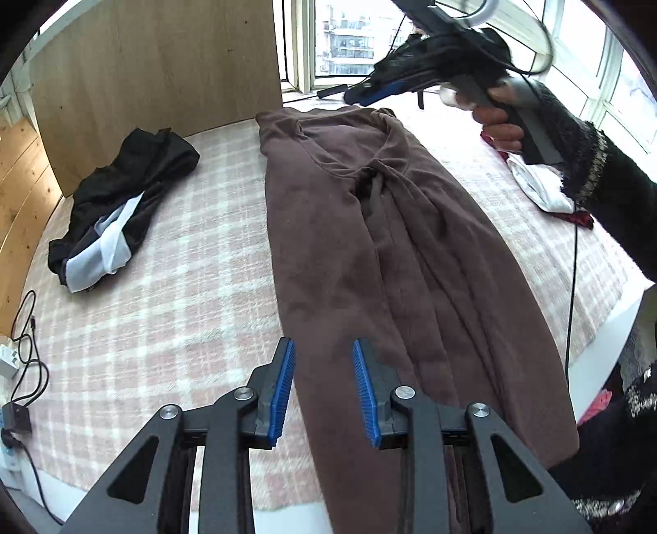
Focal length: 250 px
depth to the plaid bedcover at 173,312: 21.4cm
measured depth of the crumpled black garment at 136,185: 26.6cm
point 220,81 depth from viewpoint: 34.8cm
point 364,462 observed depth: 12.7cm
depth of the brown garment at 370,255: 20.8cm
